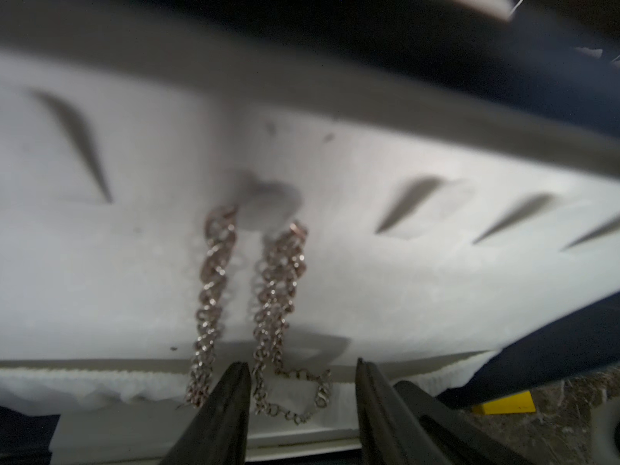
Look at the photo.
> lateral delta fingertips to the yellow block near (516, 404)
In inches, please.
Around 7.7 in to the right.
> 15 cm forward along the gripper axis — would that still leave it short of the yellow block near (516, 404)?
no
